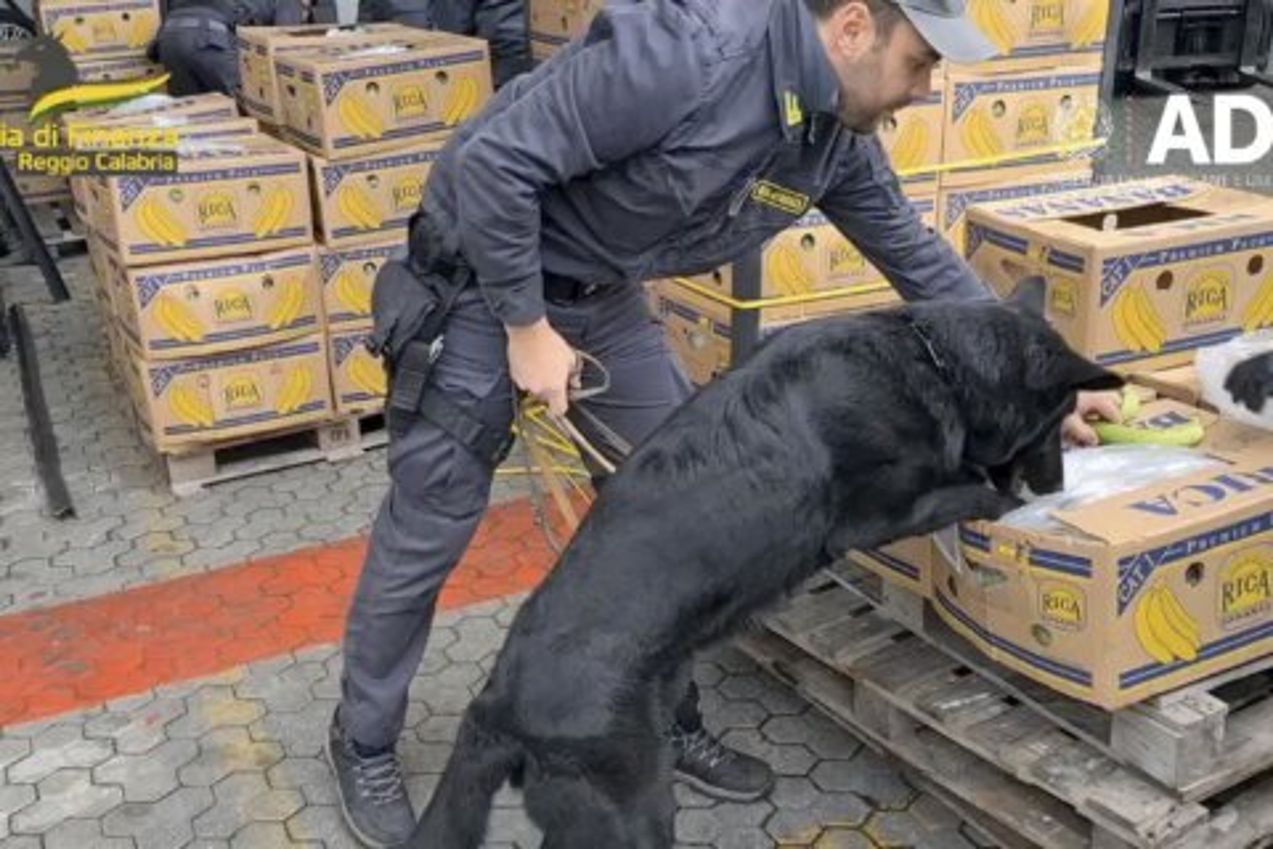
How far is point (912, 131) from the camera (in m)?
3.844
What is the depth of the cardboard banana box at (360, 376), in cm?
475.8
